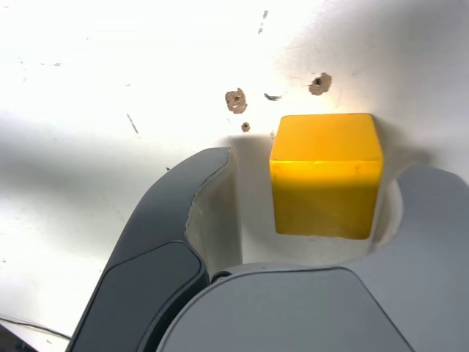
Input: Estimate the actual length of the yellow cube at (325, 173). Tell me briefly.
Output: About 5.3cm, I think.
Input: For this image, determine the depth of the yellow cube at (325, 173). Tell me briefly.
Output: The yellow cube at (325, 173) sits about 9.9cm away.
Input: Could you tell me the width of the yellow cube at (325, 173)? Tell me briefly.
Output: 3.7cm wide.
